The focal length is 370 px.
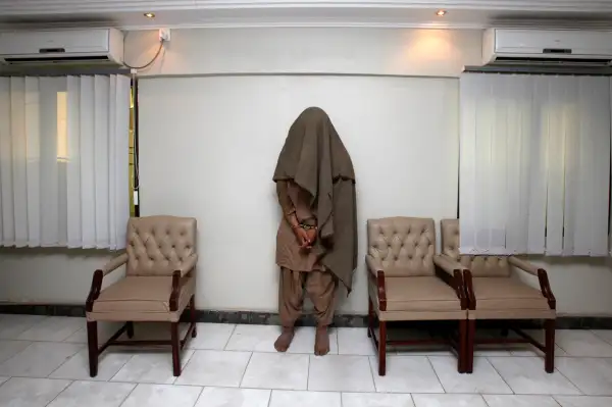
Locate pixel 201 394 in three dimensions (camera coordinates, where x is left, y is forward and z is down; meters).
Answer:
(0.62, 2.20, 1.13)

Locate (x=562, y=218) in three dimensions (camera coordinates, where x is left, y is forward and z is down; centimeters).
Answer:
(-202, 292, 12)

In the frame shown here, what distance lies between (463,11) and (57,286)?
13.3ft

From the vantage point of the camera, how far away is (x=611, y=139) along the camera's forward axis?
2893 millimetres

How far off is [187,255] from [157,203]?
593 millimetres

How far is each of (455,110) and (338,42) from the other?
43.4 inches

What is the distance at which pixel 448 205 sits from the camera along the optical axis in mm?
3064

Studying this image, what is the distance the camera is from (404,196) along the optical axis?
10.1ft

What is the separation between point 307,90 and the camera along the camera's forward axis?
3041 mm

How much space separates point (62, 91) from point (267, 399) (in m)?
2.85

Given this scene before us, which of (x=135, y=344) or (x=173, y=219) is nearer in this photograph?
(x=135, y=344)

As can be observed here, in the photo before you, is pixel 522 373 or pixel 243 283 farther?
pixel 243 283

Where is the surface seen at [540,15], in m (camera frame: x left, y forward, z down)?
(-1.76, 2.79, -1.41)

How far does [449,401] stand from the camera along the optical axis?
7.02ft

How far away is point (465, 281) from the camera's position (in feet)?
8.01

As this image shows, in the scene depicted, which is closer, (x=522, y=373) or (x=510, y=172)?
(x=522, y=373)

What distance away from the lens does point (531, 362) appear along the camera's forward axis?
101 inches

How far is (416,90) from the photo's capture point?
3.03 m

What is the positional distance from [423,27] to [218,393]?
301cm

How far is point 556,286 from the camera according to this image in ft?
10.2

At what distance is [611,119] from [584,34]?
0.69m
